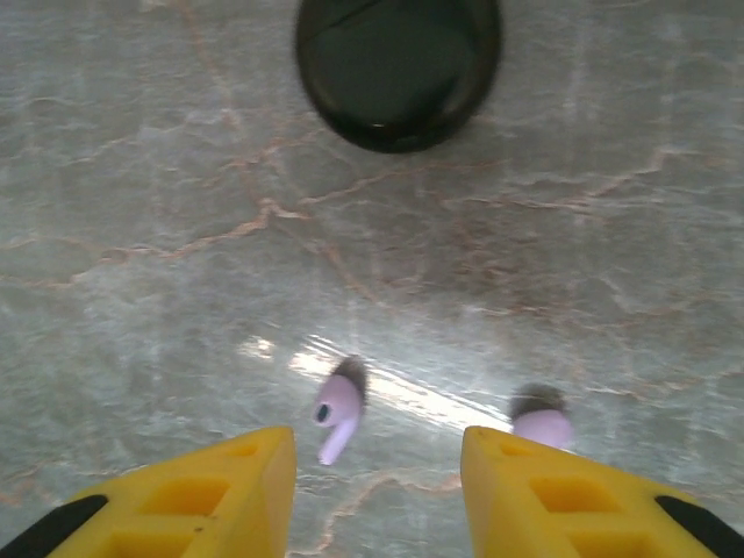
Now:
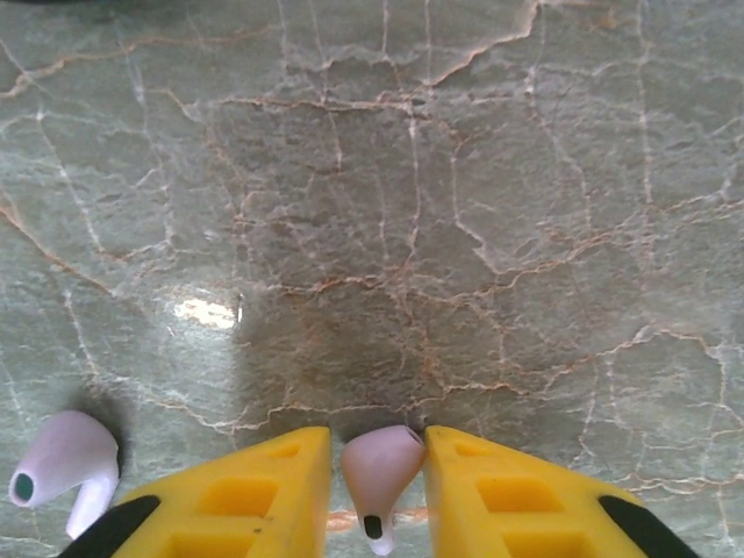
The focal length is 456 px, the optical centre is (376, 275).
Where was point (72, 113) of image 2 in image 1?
[380, 201]
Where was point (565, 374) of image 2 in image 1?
[677, 390]
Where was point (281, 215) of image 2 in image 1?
[490, 266]
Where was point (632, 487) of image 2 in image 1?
[731, 490]
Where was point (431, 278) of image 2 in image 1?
[583, 312]
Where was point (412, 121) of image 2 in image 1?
[578, 215]
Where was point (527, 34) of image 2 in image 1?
[657, 169]
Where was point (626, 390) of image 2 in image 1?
[727, 408]
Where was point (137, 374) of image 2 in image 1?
[382, 357]
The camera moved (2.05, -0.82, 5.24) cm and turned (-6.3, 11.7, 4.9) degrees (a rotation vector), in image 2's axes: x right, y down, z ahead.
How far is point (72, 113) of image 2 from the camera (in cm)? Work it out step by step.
In image 1: (380, 201)
Lens distortion: small
Without the rotation = (380, 201) rotated by (6.3, -11.7, -4.9) degrees = (276, 150)
Shift in x = 276 - 72 = 204 px
Pixels from centre = 276 - 376 = -100 px
Depth = (focal length * move right - pixels from centre * move ahead) / shift = (456 * 2.05 - (-100) * 5.24) / 204 = (934.8 - (-524)) / 204 = 1458.8 / 204 = 7.2 cm
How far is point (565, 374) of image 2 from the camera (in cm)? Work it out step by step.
In image 1: (677, 390)
Lens distortion: small
Without the rotation = (677, 390) rotated by (6.3, -11.7, -4.9) degrees = (559, 310)
Shift in y = 310 - 374 = -64 px
Pixels from centre = 310 - 275 = 35 px
Depth = (focal length * move down - pixels from centre * move ahead) / shift = (456 * (-0.82) - 35 * 5.24) / (-64) = (-373.92 - 183.4) / (-64) = -557.32 / (-64) = 8.7 cm
